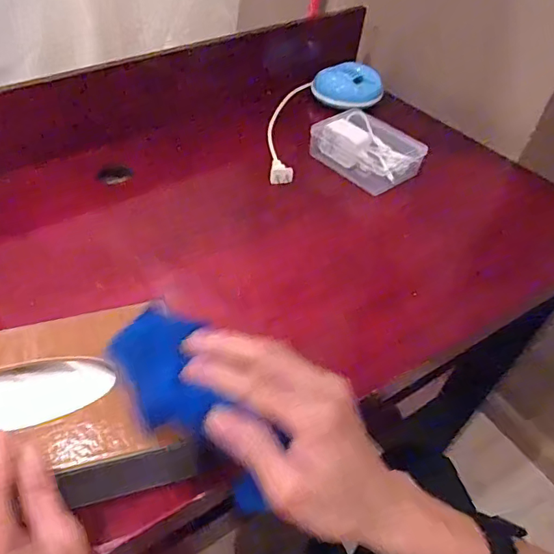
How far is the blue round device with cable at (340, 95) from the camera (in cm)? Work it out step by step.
Endpoints: (269, 178), (380, 76)
Actual size: about 22.9 cm
Size in the image = sqrt((380 - 269)^2 + (178 - 76)^2) = 151 px
Focal length: about 490 px
Depth = focal length * actual size / size in the image = 490 * 22.9 / 151 = 74.3 cm
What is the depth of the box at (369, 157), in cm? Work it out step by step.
Endpoints: (314, 123), (411, 178)
Actual size: about 15.1 cm
Size in the image = sqrt((411 - 314)^2 + (178 - 123)^2) = 112 px
Depth = focal length * actual size / size in the image = 490 * 15.1 / 112 = 66.1 cm
